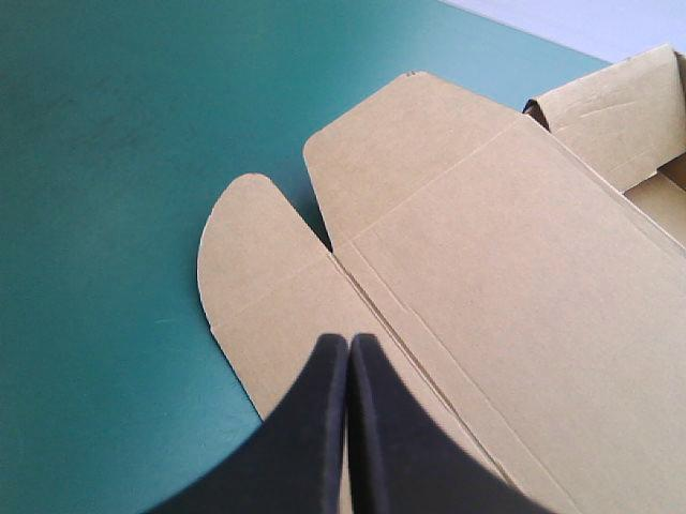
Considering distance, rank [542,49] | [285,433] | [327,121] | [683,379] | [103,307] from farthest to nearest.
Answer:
1. [542,49]
2. [327,121]
3. [103,307]
4. [683,379]
5. [285,433]

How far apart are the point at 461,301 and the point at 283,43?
0.384 meters

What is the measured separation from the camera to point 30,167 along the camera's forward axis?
0.421m

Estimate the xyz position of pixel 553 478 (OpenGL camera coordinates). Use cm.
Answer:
(10.2, -11.8, -25.7)

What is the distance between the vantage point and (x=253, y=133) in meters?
0.483

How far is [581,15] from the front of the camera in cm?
69.9

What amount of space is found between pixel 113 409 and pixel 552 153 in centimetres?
30.9

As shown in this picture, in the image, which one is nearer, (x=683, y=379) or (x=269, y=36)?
(x=683, y=379)

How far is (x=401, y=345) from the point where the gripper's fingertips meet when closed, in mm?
191

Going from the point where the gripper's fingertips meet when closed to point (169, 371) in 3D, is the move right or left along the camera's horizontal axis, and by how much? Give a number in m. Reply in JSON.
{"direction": "left", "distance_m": 0.111}

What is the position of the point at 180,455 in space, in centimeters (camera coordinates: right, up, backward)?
(-9.4, -13.0, -31.1)

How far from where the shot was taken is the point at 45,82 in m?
0.480

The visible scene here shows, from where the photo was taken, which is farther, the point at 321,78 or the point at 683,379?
the point at 321,78

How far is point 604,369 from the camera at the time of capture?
0.897 feet

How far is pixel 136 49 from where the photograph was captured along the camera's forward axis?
1.731 ft

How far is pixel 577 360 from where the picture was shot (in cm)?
27.8

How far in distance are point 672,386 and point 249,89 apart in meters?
0.419

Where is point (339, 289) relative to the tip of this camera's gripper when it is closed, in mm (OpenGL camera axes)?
(-3, -3, -201)

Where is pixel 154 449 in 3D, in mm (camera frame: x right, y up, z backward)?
(-109, -127, -311)

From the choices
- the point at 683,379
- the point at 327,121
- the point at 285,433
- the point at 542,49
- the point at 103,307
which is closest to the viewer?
the point at 285,433

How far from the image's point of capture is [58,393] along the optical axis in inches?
12.68

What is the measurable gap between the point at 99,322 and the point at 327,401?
30.9 cm

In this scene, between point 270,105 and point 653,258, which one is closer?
point 653,258

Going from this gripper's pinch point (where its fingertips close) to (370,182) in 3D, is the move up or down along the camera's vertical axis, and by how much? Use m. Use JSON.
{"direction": "up", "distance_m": 0.066}

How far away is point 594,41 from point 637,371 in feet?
1.731

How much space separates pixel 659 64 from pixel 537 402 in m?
0.282

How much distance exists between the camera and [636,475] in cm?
24.9
